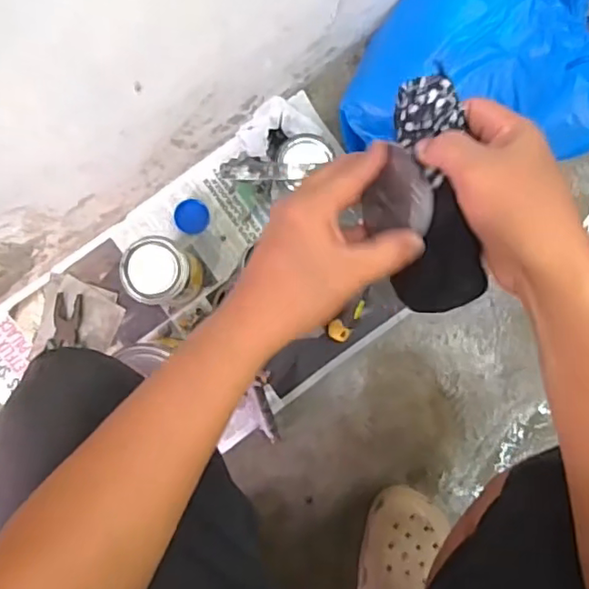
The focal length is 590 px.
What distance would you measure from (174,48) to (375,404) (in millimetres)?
499

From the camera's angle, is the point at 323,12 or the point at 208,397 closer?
the point at 208,397

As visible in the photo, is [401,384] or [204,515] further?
[401,384]

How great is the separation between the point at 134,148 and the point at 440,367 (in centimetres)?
46.2

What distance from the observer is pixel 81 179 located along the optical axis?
56.3 centimetres

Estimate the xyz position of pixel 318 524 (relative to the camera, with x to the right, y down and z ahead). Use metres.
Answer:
(0.031, 0.300, 0.767)

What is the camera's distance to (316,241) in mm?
374

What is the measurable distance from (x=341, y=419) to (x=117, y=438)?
17.78 inches

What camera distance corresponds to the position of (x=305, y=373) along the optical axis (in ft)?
2.554

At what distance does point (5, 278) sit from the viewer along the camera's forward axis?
669mm

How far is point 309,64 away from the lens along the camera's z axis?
0.701m

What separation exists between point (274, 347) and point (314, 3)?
1.195 ft

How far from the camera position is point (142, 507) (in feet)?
1.132

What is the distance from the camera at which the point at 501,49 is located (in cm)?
63.1

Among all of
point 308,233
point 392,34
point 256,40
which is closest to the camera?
point 308,233

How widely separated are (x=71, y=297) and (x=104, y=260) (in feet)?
0.206

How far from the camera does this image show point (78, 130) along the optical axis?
477 millimetres

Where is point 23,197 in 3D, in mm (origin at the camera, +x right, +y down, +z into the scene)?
(-236, -84, 512)

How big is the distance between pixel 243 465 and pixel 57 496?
0.447 metres

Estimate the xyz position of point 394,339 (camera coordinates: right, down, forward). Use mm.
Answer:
(130, 59, 770)

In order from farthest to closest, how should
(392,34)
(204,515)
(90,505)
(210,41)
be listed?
1. (392,34)
2. (210,41)
3. (204,515)
4. (90,505)

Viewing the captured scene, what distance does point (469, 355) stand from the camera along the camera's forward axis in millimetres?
765

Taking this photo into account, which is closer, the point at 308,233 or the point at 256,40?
the point at 308,233
